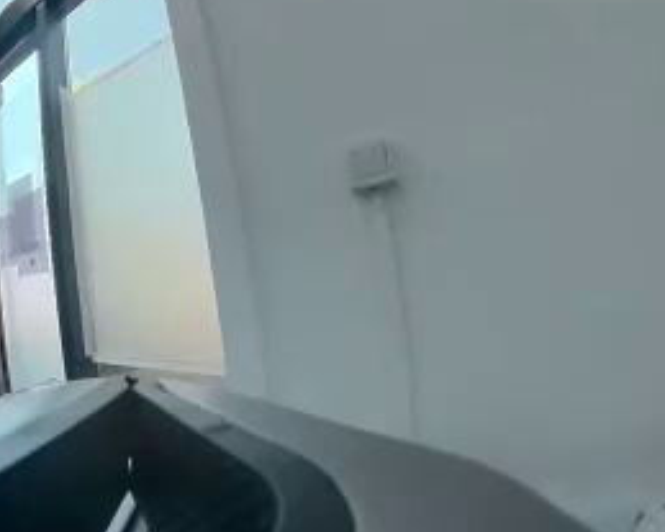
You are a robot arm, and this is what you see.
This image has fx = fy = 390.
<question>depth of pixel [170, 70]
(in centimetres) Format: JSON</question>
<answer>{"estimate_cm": 121.2}</answer>
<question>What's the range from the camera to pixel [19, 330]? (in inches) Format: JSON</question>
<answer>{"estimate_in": 61.7}</answer>
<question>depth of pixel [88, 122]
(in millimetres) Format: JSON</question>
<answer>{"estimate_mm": 1348}</answer>
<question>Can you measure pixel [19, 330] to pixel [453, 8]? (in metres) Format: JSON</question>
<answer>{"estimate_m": 2.188}</answer>
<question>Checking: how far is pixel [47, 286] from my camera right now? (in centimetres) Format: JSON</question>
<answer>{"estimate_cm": 146.6}</answer>
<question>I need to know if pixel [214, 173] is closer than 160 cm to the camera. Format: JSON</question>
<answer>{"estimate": true}</answer>
